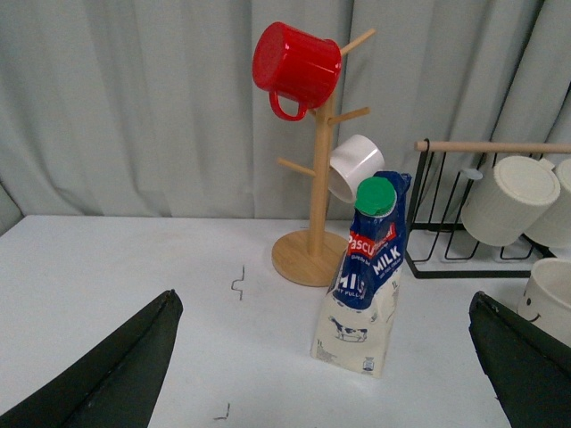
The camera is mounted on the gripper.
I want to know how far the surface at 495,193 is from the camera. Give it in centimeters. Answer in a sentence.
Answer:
In camera coordinates, the surface at 495,193 has a depth of 42.3 cm.
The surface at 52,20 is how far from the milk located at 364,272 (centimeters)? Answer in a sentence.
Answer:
The actual distance between the milk located at 364,272 and the surface at 52,20 is close to 46.4 cm.
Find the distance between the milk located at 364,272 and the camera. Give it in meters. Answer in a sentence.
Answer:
In this image, the depth of the milk located at 364,272 is roughly 0.298 m.
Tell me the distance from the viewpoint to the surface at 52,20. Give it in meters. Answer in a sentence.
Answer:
In this image, the depth of the surface at 52,20 is roughly 0.423 m.
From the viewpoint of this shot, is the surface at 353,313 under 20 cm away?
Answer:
no
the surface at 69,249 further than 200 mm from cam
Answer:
yes
